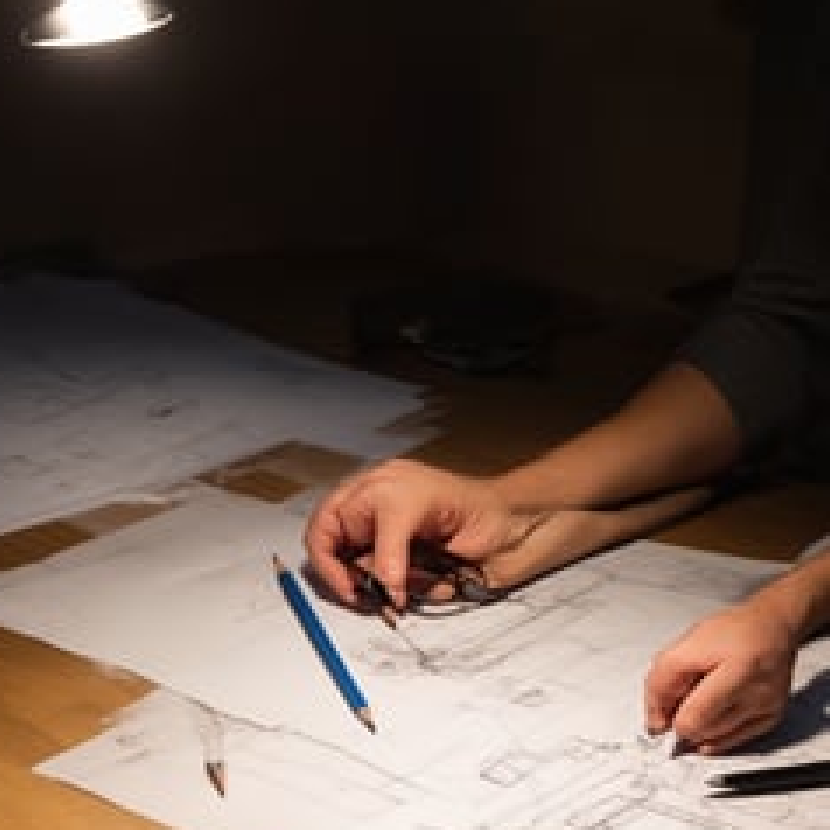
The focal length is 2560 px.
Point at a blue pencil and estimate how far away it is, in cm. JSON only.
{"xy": [323, 646], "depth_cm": 180.3}
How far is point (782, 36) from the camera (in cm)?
249.5
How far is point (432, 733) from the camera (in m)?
1.69
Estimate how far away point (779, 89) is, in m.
2.53
